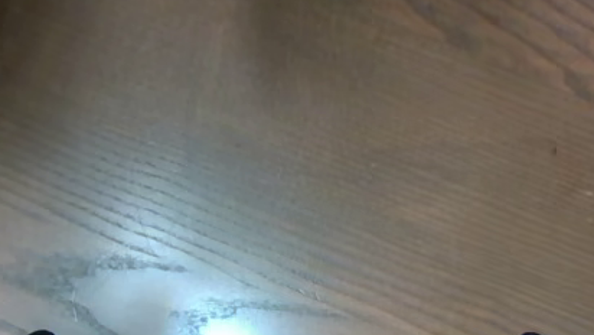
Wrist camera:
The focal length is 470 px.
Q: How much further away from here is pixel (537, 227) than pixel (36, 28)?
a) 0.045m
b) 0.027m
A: a) 0.045m
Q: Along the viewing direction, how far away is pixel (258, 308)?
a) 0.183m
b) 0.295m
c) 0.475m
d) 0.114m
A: b) 0.295m
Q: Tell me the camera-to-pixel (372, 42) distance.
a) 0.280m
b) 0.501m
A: a) 0.280m
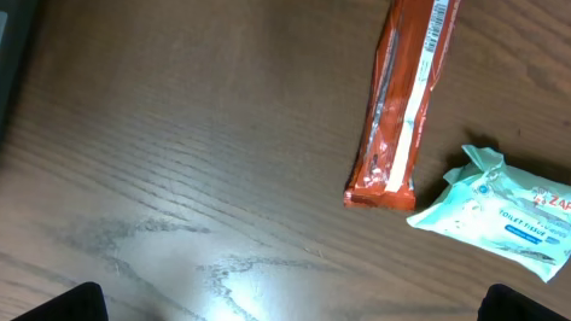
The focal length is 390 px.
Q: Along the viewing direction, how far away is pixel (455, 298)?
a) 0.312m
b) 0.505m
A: a) 0.312m
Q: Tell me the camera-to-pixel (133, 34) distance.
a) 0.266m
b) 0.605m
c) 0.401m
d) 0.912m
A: a) 0.266m
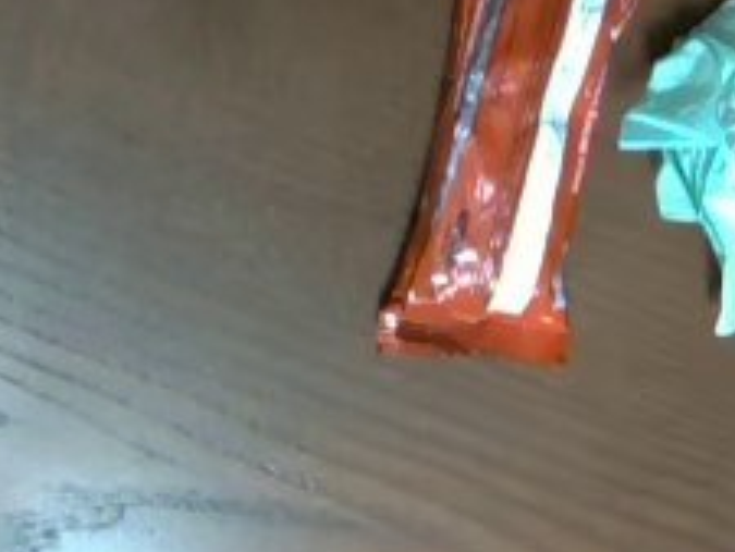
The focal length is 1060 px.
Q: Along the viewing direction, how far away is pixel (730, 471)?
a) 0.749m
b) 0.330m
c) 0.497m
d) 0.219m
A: b) 0.330m
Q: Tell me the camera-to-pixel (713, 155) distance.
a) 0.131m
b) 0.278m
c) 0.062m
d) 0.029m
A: b) 0.278m
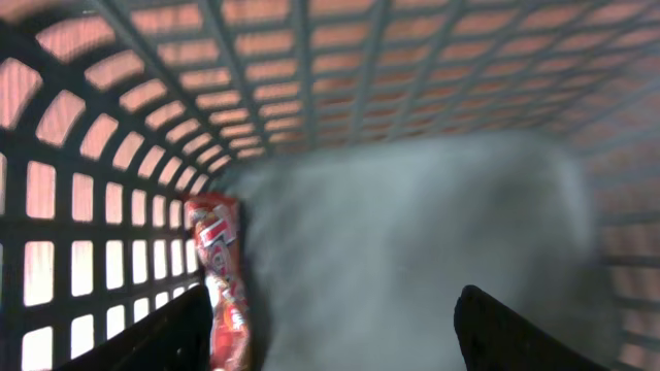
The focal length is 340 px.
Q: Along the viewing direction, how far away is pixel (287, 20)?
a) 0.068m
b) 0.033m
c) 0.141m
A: c) 0.141m
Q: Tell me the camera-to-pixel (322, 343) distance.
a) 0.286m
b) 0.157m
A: a) 0.286m
